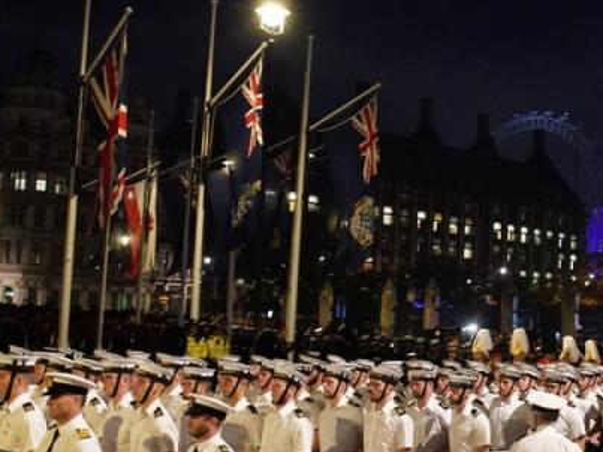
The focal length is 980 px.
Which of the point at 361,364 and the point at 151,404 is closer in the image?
the point at 151,404

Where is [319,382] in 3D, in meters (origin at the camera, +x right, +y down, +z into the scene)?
(0.24, 1.96, 12.38)

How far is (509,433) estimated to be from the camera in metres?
13.0

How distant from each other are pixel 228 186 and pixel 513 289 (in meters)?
23.5

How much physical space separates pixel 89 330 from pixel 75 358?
18618mm

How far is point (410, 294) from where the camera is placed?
224ft

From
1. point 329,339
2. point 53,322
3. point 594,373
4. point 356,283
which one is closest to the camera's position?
point 594,373

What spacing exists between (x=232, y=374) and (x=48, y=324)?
69.8ft

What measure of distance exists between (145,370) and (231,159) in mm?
11392

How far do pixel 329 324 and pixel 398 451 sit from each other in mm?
26545

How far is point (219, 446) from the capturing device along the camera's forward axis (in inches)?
322

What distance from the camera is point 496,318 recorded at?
54.4 meters

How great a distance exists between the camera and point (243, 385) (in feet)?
36.4

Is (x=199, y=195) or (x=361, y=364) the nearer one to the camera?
(x=361, y=364)

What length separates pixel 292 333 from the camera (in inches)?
781

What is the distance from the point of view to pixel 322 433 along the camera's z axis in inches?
423

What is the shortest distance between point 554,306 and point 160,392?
40.2 metres

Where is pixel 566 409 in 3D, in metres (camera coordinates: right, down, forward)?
(3.53, 2.45, 12.81)

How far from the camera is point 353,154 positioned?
2064 cm

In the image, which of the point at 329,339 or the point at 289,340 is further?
the point at 329,339

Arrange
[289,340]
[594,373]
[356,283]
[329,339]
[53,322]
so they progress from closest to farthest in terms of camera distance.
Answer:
[594,373], [289,340], [329,339], [53,322], [356,283]

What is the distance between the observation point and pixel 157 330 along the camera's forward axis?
26933 mm

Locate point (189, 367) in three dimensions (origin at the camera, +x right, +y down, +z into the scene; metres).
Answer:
(-1.32, 1.70, 12.06)
